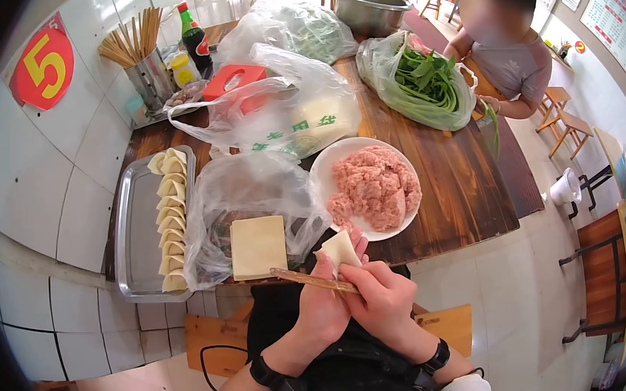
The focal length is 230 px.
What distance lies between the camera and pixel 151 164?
15.88 inches

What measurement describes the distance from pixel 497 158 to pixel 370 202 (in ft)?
1.871

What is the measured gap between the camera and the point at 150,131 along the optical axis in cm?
50.4

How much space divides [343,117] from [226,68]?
341 millimetres

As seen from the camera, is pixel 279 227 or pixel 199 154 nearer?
pixel 279 227

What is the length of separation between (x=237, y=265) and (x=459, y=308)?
0.720m

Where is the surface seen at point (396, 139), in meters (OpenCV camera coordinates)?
(0.181, -0.122, 0.474)

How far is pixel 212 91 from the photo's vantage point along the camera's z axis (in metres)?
0.453

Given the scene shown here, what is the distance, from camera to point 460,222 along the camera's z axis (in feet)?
1.299

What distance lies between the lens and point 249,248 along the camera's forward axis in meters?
0.371

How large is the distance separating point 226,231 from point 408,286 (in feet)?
1.014

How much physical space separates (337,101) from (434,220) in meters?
0.282

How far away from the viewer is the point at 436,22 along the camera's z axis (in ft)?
8.354

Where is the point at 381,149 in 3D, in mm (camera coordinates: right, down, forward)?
(121, -82, 396)

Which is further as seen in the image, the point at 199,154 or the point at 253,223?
the point at 199,154

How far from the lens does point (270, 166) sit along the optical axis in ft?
1.206

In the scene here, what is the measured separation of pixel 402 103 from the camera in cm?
47.0

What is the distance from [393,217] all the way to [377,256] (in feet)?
0.237

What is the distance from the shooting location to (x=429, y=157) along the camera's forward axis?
0.457 m

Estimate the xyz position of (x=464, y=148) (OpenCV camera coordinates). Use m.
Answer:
(0.370, -0.114, 0.475)

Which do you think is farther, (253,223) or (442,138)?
(442,138)
